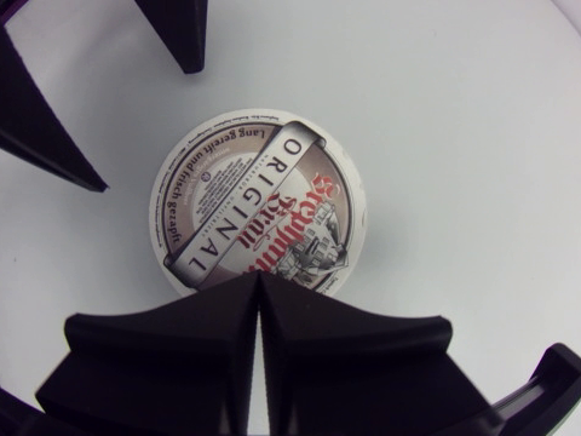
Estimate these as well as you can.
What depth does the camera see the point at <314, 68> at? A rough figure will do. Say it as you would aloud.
five inches
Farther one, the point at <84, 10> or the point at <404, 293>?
the point at <84, 10>
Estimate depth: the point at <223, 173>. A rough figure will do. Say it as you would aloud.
five inches
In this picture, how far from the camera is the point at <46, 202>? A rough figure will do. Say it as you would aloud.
five inches
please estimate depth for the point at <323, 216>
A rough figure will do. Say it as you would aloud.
five inches
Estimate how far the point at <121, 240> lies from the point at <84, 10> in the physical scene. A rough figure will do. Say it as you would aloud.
ten inches
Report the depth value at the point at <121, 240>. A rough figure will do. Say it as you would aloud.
five inches
